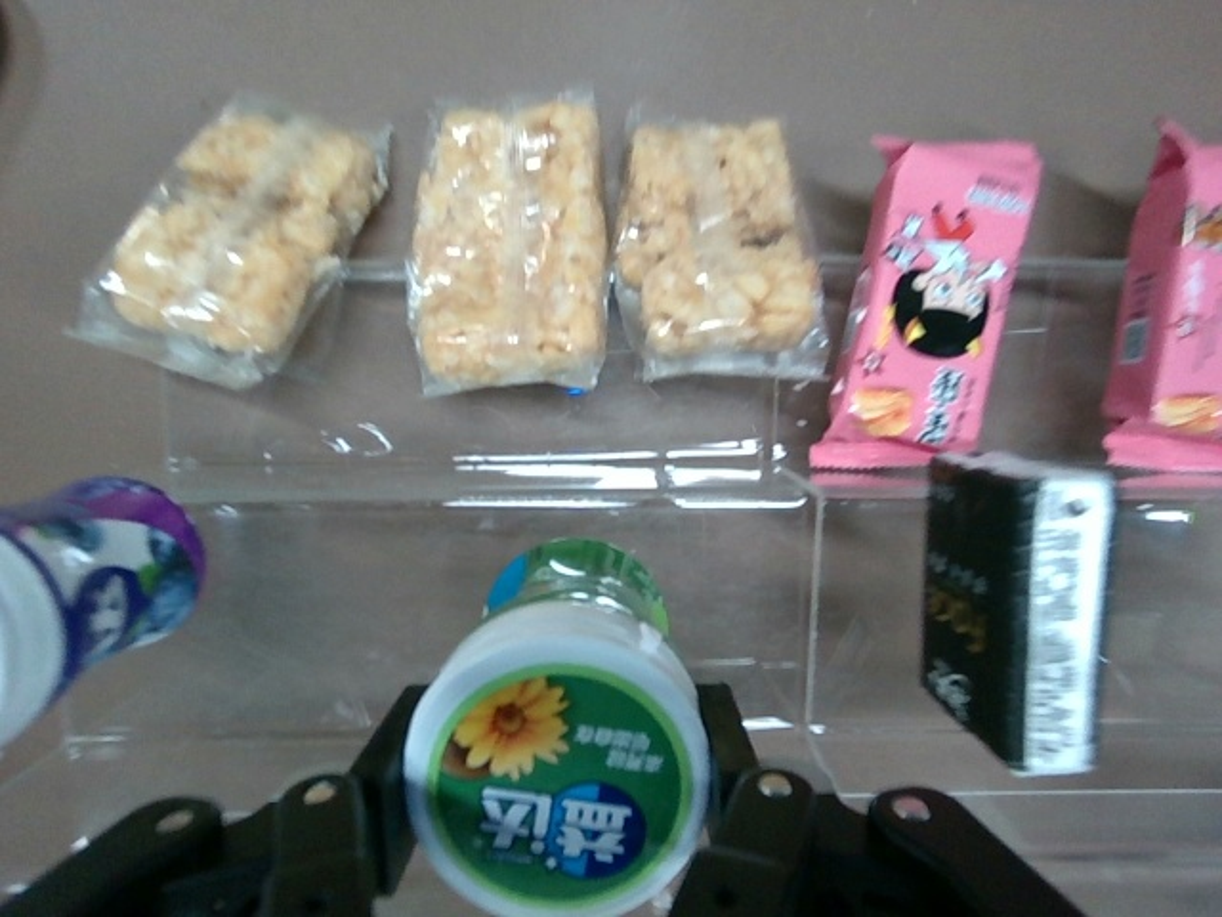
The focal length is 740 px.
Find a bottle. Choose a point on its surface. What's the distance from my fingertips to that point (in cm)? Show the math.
Where the fingertips would meet: pixel (573, 712), depth ≈ 15.5 cm
Bottle: pixel (558, 768), depth ≈ 12.7 cm
Ahead = object depth - fingertip depth = 12.7 - 15.5 = -2.8 cm
Right of the fingertips ≈ -0.1 cm
Down from the fingertips ≈ 0.0 cm
Straight-line distance = √(ahead² + right² + down²) = √((-2.8)² + (-0.1)² + 0.0²) = 2.8 cm
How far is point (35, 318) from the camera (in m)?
0.299
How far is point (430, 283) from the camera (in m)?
0.268
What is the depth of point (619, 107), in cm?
30.2
